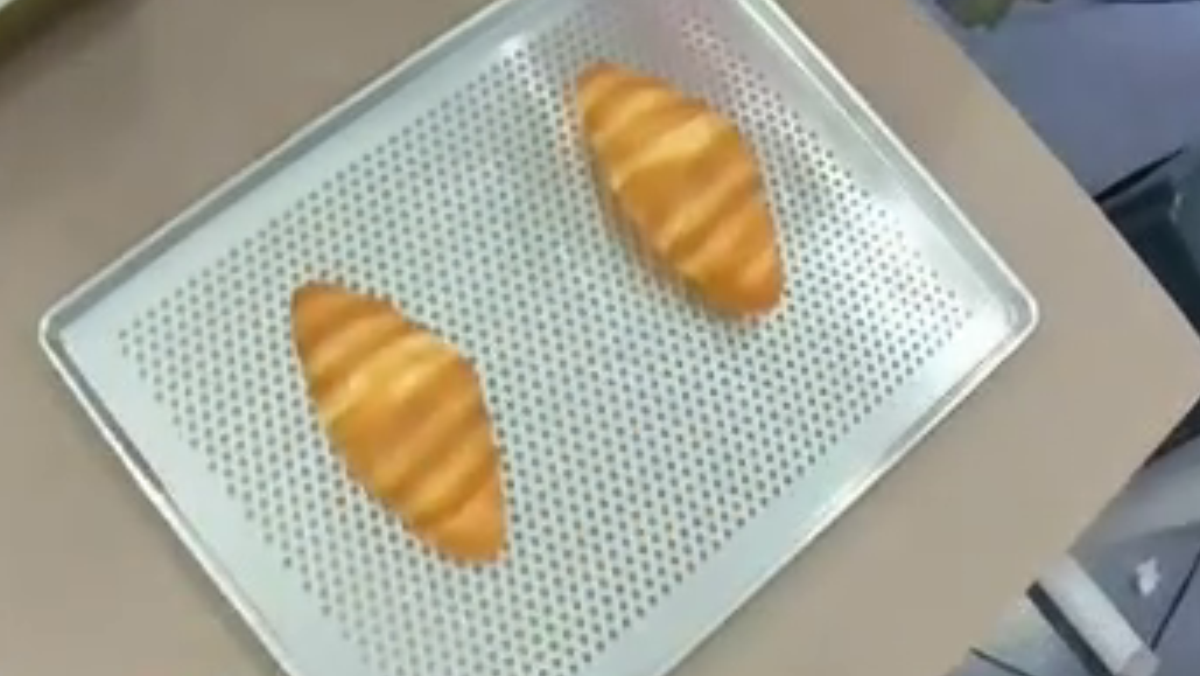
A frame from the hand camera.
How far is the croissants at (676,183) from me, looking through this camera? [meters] The z-distance from the camera to the croissants at (676,183) is 0.585 m.
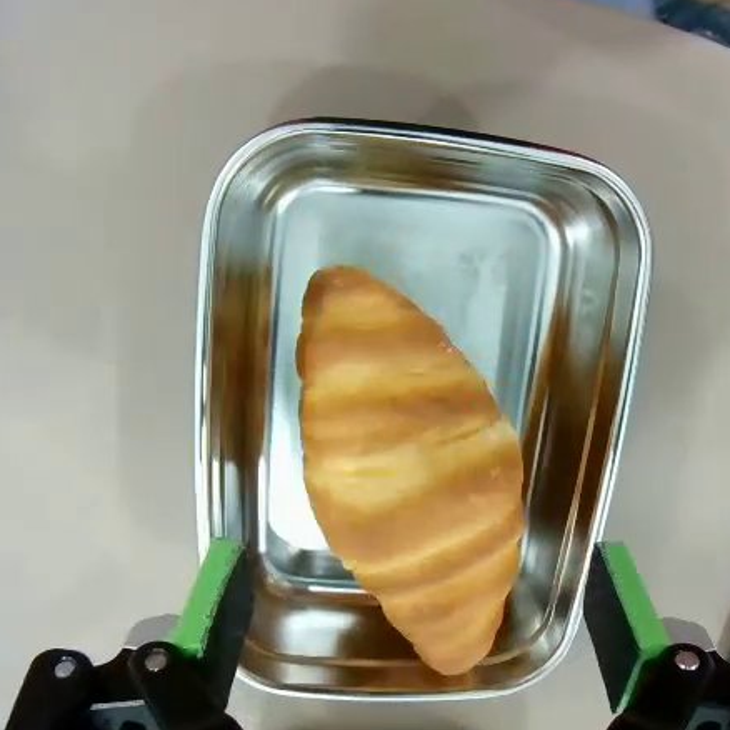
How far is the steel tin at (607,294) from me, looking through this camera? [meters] The z-distance from the camera to the steel tin at (607,294) is 0.182 m.
